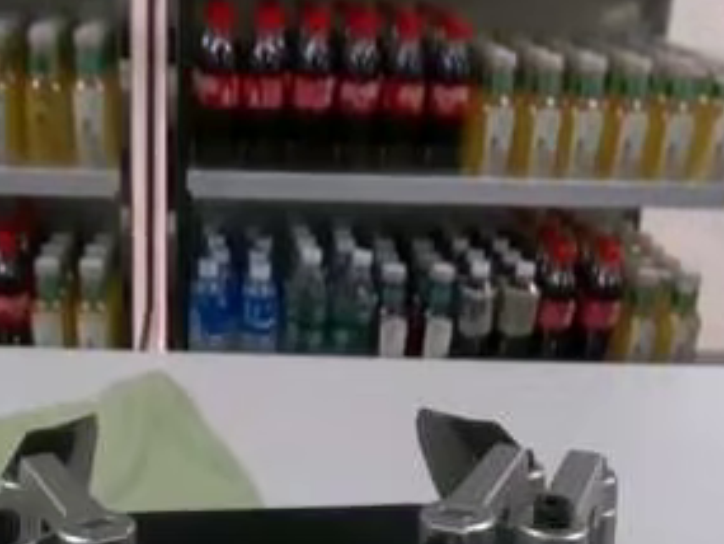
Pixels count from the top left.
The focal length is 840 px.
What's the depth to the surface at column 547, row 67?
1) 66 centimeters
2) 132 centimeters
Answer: 2) 132 centimeters
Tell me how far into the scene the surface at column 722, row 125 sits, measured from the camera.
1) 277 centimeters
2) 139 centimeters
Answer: 2) 139 centimeters
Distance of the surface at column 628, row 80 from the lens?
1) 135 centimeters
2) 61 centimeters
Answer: 1) 135 centimeters
